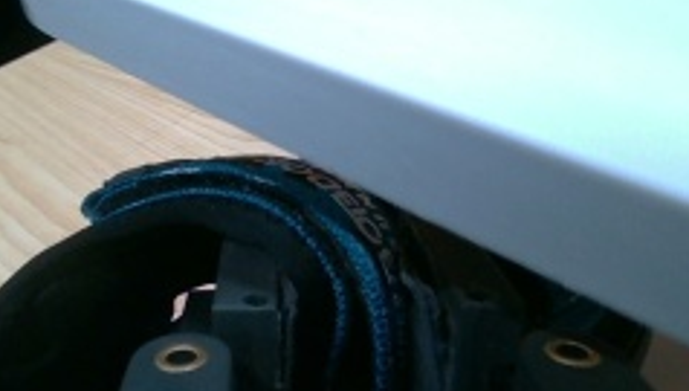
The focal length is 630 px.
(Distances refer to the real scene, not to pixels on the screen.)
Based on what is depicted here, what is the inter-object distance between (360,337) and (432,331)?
0.043 feet

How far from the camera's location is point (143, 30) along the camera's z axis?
8.1 centimetres

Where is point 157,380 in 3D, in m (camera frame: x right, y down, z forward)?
(-0.020, 0.020, 0.065)

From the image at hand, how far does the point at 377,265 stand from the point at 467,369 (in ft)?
0.072

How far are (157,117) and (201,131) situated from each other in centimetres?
3.3

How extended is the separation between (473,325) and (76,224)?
26.1 centimetres

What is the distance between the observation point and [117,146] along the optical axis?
0.342 meters

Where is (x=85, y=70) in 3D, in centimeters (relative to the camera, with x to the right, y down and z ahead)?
(-17.2, -8.3, 40.5)

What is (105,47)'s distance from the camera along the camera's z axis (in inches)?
3.46

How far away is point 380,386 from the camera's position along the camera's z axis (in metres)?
0.091

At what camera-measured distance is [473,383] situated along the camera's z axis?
0.263 ft

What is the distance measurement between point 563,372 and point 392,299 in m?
0.029

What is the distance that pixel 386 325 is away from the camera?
0.093 meters

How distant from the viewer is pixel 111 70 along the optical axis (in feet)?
1.326

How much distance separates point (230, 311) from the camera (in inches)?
3.06

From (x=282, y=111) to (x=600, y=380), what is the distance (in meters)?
0.045

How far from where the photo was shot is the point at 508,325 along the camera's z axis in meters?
0.080

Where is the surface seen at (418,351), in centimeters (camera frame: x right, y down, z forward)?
(1.0, 2.2, 9.0)
